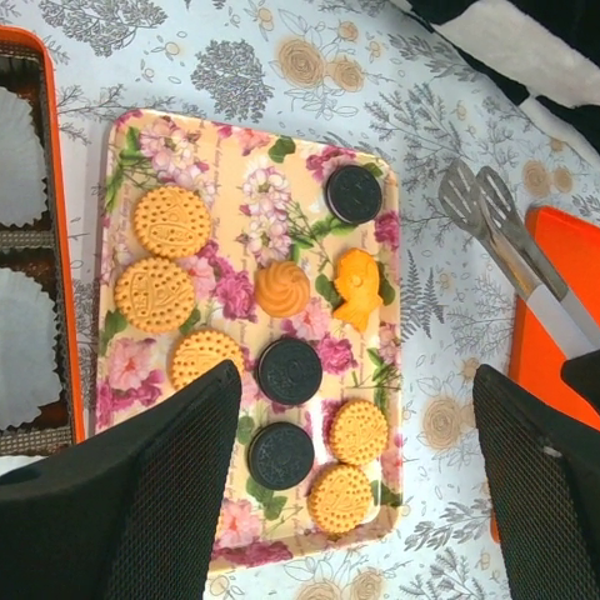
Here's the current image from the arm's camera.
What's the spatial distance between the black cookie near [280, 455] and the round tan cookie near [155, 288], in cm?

Somewhere around 13.8 centimeters.

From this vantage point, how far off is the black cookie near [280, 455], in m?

Roughly 0.365 meters from the viewpoint.

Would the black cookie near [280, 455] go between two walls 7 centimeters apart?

yep

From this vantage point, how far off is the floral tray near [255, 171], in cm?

Close to 39.0 centimeters.

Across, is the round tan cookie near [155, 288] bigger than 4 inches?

nope

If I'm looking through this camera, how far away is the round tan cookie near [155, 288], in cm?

Its depth is about 33.7 centimeters.

